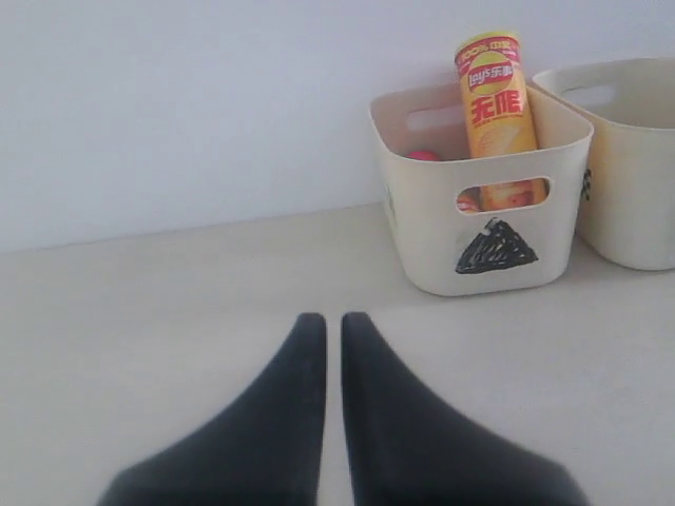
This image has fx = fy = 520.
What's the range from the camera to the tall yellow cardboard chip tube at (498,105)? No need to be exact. Around 21 in.
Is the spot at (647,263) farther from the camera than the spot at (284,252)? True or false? False.
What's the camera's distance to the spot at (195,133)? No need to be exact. Around 24 in.
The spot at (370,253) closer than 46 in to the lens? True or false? True.
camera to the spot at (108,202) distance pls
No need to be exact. Around 26 in.
